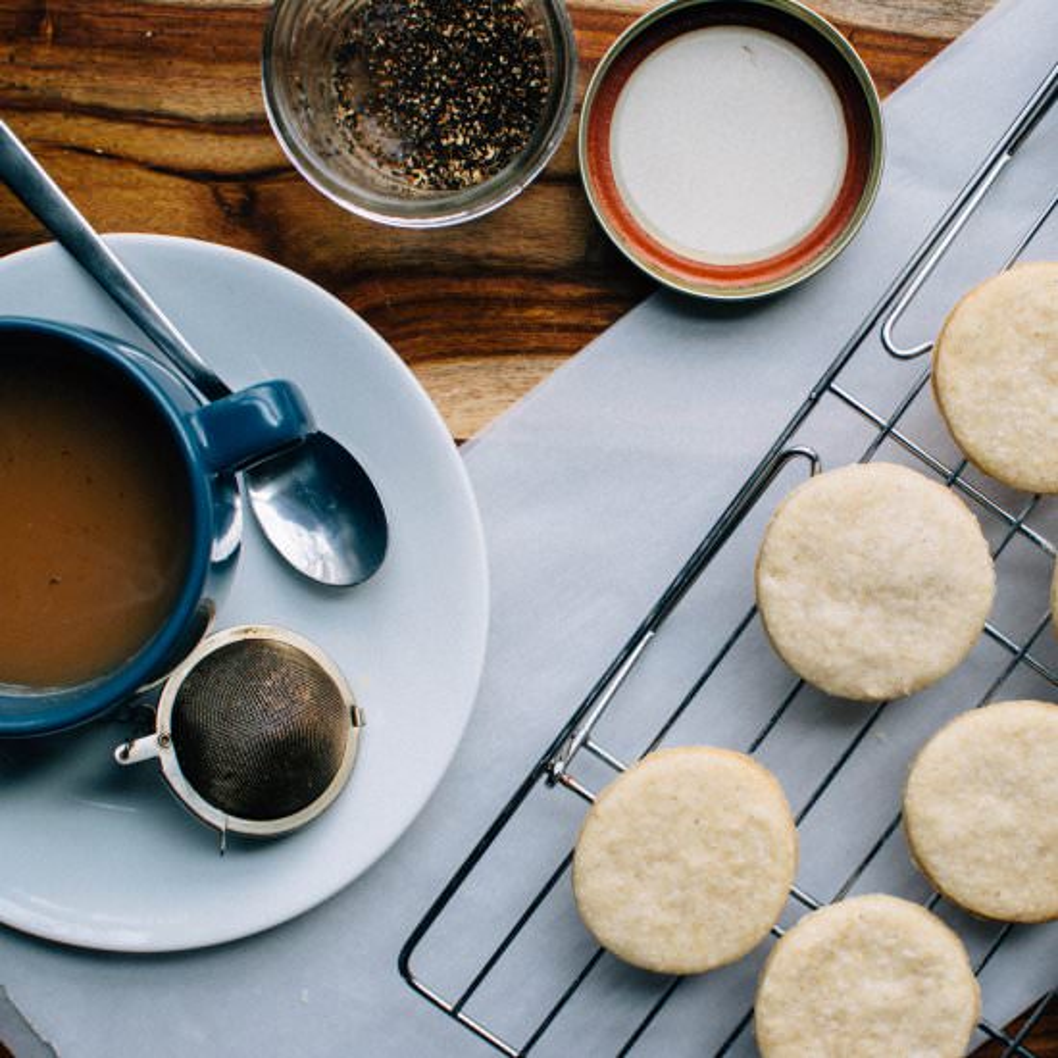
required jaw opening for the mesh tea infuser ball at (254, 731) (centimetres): 4.9
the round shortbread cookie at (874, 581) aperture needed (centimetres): 5.6
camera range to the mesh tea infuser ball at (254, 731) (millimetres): 464
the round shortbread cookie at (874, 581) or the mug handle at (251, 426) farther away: round shortbread cookie
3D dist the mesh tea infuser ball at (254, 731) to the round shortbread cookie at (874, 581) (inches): 5.9
